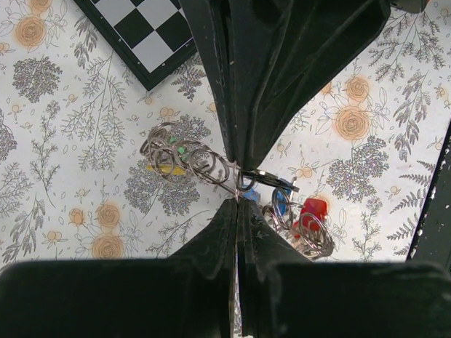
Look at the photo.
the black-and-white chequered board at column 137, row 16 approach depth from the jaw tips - 0.285 metres
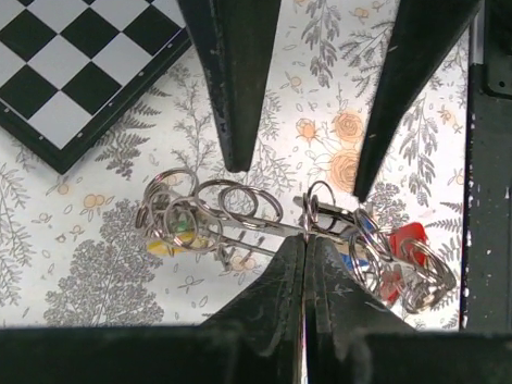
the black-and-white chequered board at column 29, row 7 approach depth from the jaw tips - 0.286 metres
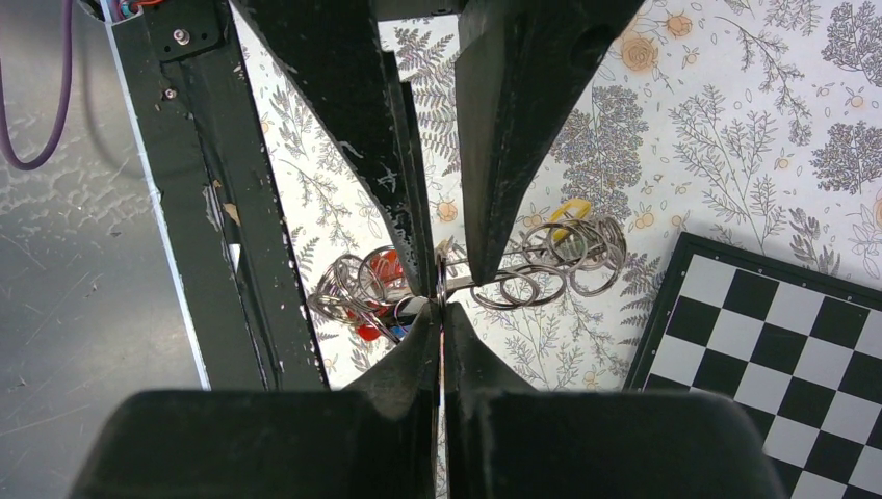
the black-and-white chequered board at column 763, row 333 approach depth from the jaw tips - 0.105 metres
